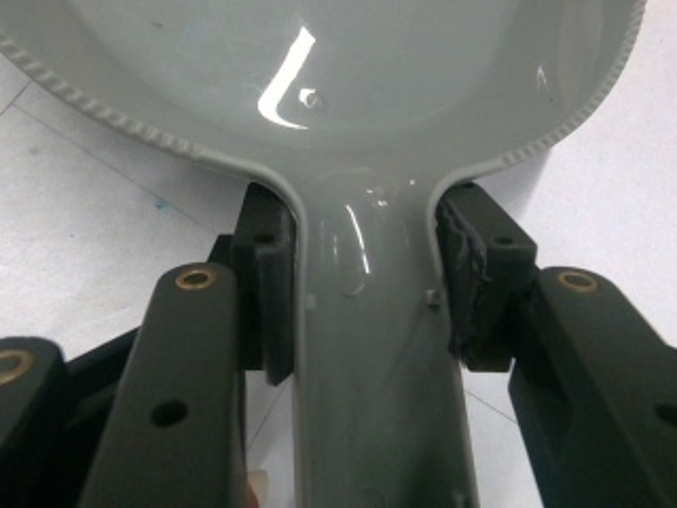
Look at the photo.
[request] Is the point at (170, 212) farther from the camera than the point at (424, 185), or is it the other way around?
[reply] In this photo, of the point at (170, 212) and the point at (424, 185), the more distant one is the point at (170, 212).
[request] distance from camera to the point at (422, 384)?
[reply] The camera sees the point at (422, 384) at a depth of 0.080m.
[request] Which sits further from the lens, the point at (521, 178) or the point at (170, 259)?
[reply] When the point at (170, 259) and the point at (521, 178) are compared by camera distance, the farther is the point at (521, 178).
[request] I need to know if the point at (472, 432) is closer than 0.07m to the camera. Answer yes or no.
[reply] no
[request] Say whether the point at (434, 111) is located less than 0.06m from the camera that shot this. Answer yes or no.
[reply] no
